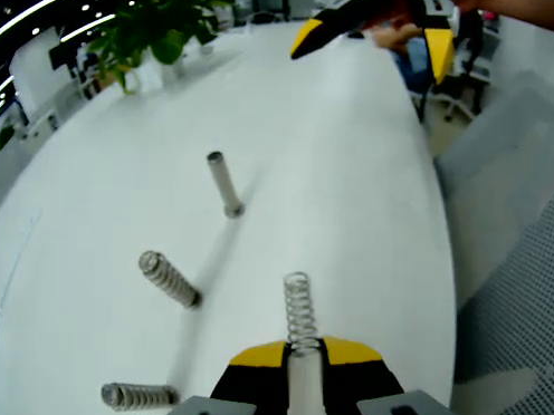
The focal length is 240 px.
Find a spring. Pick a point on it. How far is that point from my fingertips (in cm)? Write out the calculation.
Where the fingertips would meet: at (306, 341), depth: about 11.6 cm
Spring: at (303, 337), depth: about 12.9 cm
Ahead = object depth - fingertip depth = 12.9 - 11.6 = 1.3 cm
Right of the fingertips: about -0.2 cm
Down from the fingertips: about 0.4 cm
Distance = sqrt(ahead^2 + right^2 + down^2) = sqrt(1.3^2 + (-0.2)^2 + 0.4^2) = 1.4 cm
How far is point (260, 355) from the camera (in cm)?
9.0
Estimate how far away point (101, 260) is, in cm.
16.7
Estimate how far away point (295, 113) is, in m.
0.283
